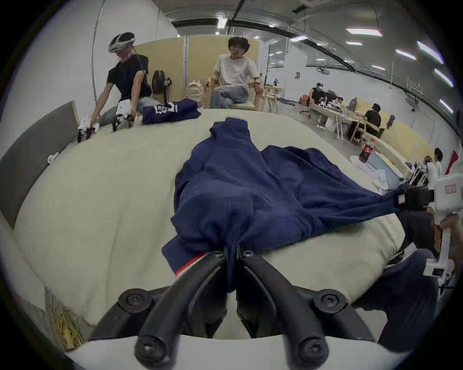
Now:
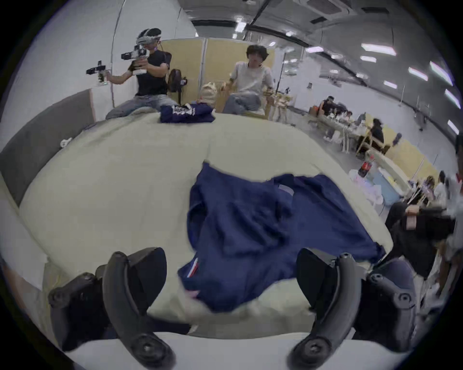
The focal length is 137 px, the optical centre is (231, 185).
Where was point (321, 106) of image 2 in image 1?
[311, 95]
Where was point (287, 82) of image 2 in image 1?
[274, 74]
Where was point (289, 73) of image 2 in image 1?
[275, 65]
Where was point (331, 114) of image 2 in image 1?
[322, 102]
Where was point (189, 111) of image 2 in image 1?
[172, 109]
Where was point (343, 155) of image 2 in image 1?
[339, 142]
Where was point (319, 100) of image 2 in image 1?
[308, 89]
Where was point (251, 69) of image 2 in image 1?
[234, 61]
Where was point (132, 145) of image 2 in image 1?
[113, 152]
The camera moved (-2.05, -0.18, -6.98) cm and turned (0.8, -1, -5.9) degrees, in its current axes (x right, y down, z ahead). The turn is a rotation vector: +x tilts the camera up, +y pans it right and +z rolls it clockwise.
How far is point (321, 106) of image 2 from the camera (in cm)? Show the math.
In image 1: (311, 95)
Lens distortion: too large to triangulate
Depth by eye ≈ 336.2 cm
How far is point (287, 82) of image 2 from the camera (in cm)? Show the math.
In image 1: (274, 74)
Lens distortion: too large to triangulate
Depth by eye ≈ 563.7 cm
